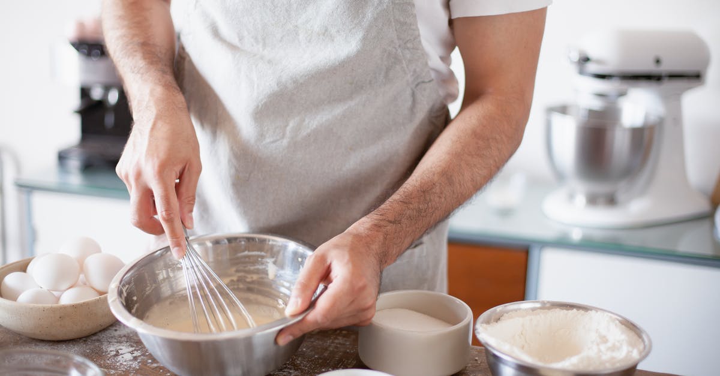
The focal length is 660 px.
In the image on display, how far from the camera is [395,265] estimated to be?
95 centimetres

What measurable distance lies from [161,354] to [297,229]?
34 centimetres

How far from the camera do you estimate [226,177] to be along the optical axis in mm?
906

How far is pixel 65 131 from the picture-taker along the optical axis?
7.40ft

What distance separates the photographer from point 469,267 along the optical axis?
1.60 m

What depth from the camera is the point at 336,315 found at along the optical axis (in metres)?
0.62

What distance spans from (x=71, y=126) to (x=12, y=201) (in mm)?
364

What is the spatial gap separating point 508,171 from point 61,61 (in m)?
1.32

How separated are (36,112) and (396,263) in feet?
5.91

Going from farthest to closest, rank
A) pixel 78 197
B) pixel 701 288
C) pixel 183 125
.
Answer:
pixel 78 197 > pixel 701 288 > pixel 183 125

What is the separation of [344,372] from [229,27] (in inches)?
19.6

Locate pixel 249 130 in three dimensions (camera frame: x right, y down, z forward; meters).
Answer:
(-0.15, -0.08, 0.88)

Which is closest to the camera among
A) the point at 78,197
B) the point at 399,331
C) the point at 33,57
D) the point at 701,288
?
the point at 399,331

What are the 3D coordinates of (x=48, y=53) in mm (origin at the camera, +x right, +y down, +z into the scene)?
(-1051, -455, 2223)

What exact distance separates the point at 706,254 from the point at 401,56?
3.09 ft

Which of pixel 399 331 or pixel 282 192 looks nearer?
pixel 399 331

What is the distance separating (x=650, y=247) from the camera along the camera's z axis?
144cm

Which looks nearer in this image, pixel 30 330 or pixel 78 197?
pixel 30 330

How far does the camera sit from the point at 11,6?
220cm

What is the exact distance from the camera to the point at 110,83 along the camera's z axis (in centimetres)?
184

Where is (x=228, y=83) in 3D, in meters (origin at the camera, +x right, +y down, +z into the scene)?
(-0.18, -0.14, 0.89)

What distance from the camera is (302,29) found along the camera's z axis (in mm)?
853

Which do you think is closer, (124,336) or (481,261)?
(124,336)
